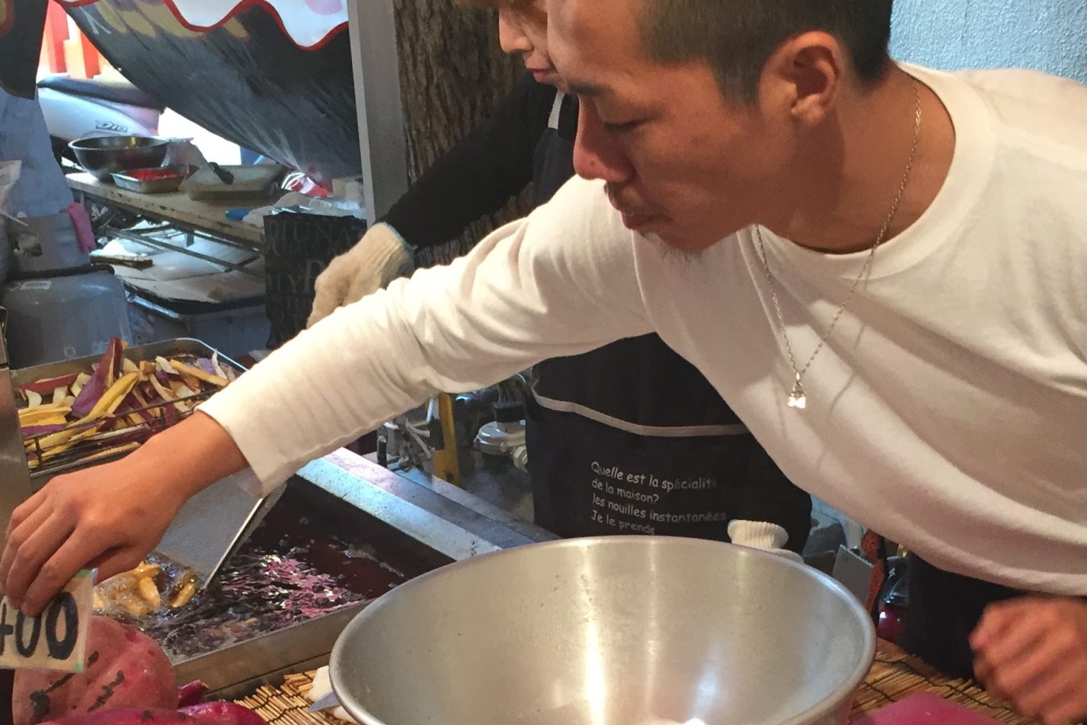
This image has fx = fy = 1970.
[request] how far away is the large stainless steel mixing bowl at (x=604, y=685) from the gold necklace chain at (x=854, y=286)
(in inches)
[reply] approximately 15 in
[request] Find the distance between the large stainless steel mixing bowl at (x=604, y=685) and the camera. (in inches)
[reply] approximately 61 in
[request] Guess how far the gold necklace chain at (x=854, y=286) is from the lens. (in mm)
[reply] approximately 1358 mm
